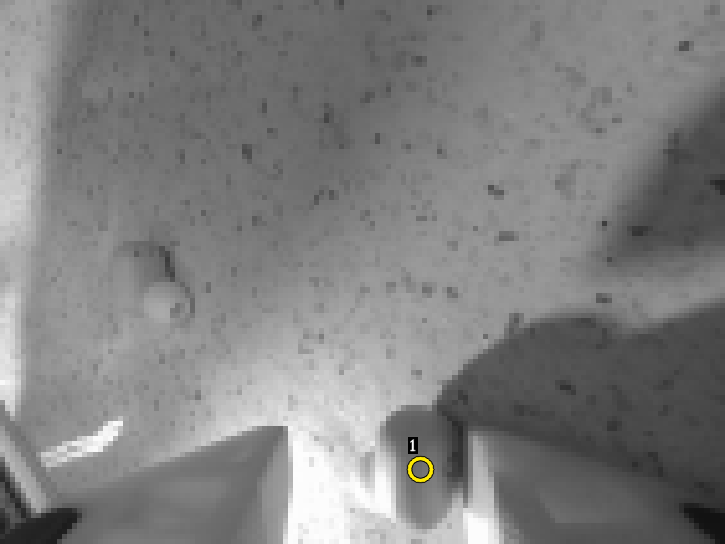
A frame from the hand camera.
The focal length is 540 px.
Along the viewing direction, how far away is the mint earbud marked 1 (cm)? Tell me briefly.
About 8.9 cm.

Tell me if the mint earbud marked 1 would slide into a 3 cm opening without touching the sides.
yes

